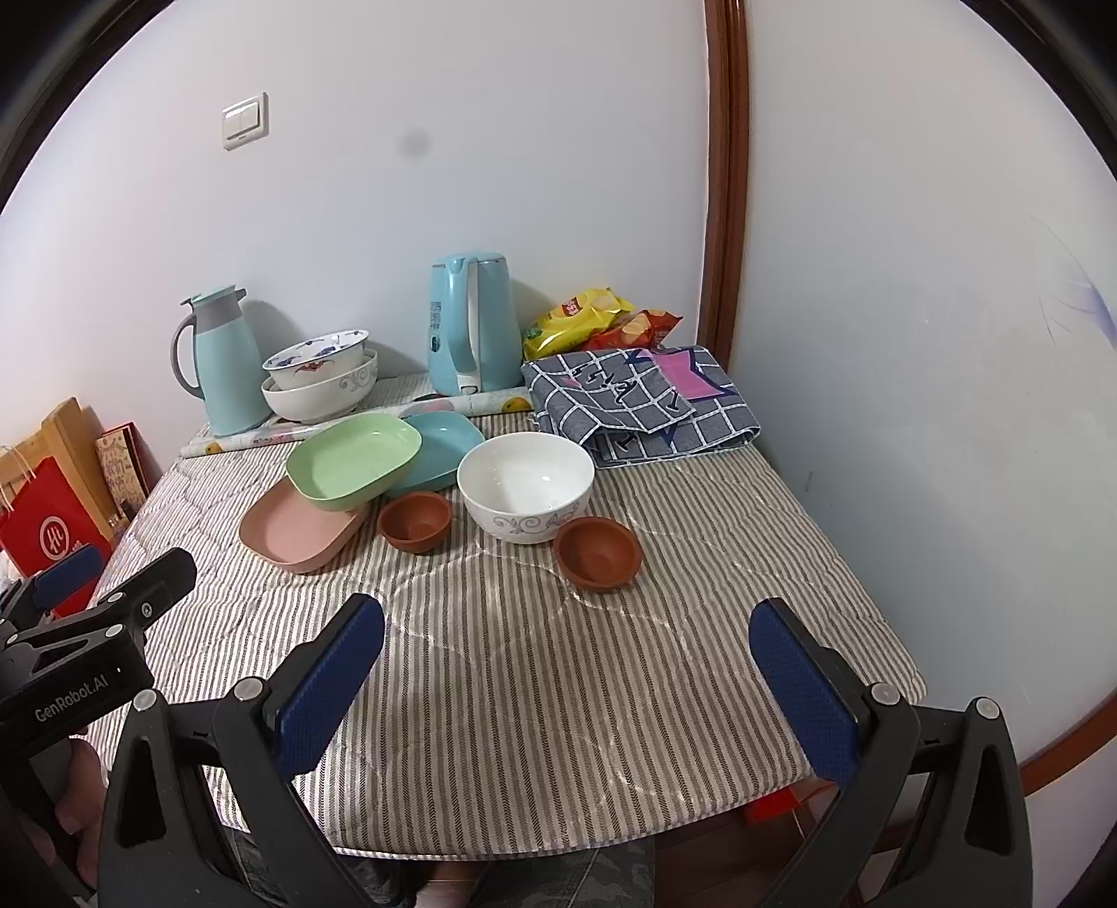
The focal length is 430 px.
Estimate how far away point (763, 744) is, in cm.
22.8
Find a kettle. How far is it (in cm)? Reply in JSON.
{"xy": [475, 351], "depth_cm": 55.0}
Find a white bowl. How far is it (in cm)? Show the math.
Position in the image: (525, 483)
Endpoints: (459, 487), (590, 487)
Apparent span = 590 - 459 = 131 px
Actual span ≈ 11.6 cm
Distance = focal length · actual span / apparent span = 430 · 11.6 / 131 = 38.1 cm
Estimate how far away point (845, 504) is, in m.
0.490
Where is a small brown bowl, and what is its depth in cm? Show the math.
Position in the image: (599, 553)
Endpoints: (586, 517), (610, 588)
Apparent span = √((610 - 586)² + (588 - 517)²) = 75 px
Actual span ≈ 6.4 cm
Distance = focal length · actual span / apparent span = 430 · 6.4 / 75 = 36.7 cm
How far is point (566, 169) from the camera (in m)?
0.559
